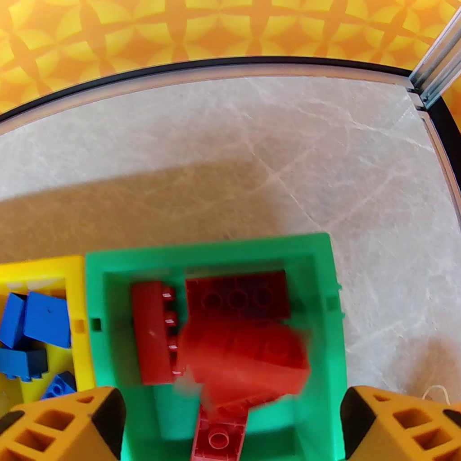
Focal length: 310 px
Q: Would a left-to-right scan of this photo reach the blue lego @ (47, 324) before the red lego @ (253, 296)?
A: yes
Q: If you stood opposite the camera facing the lens, which side is the blue lego @ (47, 324) on, left or right?
A: right
